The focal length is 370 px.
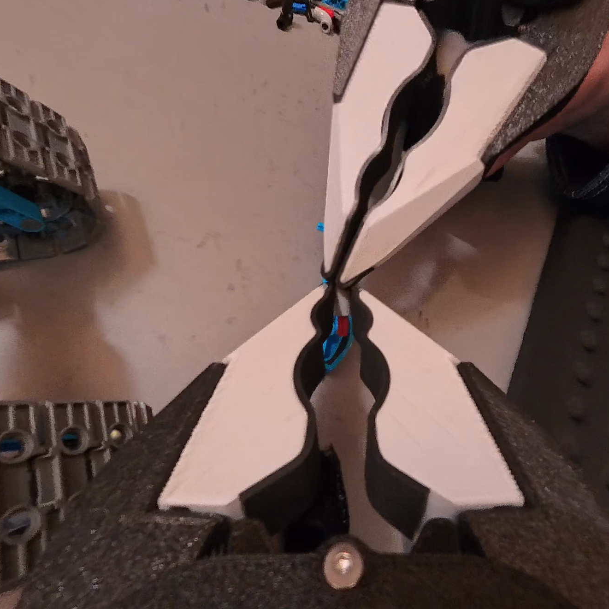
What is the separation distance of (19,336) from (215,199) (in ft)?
0.34

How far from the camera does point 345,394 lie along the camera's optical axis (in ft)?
0.55

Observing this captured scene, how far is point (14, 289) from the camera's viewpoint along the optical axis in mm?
165

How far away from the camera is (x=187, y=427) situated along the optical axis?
79mm

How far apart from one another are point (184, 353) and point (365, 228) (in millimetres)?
92

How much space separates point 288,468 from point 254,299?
0.12 meters

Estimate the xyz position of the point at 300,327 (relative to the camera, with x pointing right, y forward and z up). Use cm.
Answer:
(0.0, 10.8, -0.7)

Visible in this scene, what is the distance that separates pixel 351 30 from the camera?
0.14 meters

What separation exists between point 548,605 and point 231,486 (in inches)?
1.99

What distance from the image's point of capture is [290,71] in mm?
265

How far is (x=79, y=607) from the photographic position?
0.172 feet

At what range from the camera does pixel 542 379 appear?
170 millimetres

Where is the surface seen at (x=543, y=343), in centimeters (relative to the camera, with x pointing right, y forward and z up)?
(12.9, 18.3, -2.2)

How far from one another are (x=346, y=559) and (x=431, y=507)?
0.02 m

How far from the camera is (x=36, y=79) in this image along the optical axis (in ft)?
0.71

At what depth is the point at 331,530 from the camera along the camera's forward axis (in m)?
0.13

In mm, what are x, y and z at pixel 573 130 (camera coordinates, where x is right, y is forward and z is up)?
(159, 205, 101)
